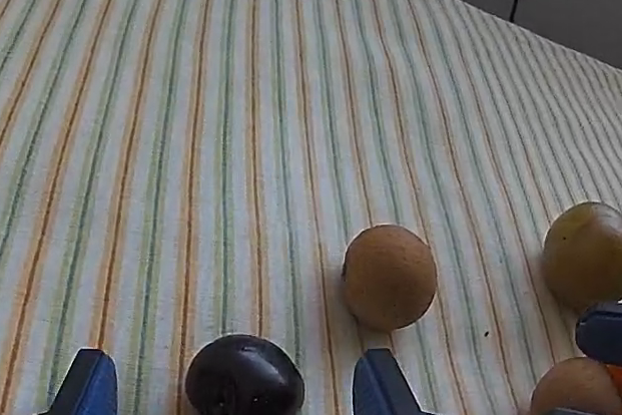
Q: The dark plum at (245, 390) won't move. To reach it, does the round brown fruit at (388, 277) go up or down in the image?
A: Down.
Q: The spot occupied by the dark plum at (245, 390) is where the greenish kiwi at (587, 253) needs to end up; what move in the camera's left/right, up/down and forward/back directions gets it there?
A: 10.6 cm left, 2.1 cm down and 4.9 cm back.
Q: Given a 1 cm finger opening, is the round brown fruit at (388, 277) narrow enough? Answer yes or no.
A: No.
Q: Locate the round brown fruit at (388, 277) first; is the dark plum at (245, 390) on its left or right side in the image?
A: Left.
